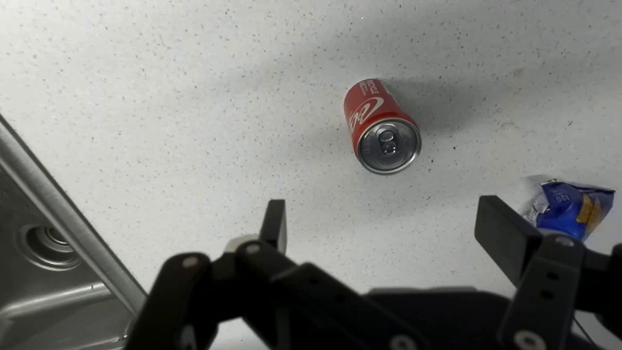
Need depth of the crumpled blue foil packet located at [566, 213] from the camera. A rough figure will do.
That's 15 in.
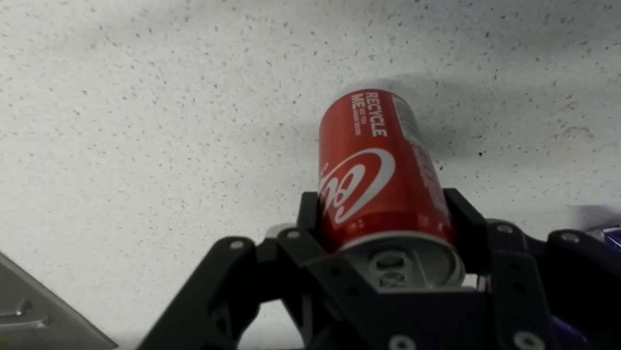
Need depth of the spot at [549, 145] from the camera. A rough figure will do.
That's 9 in.
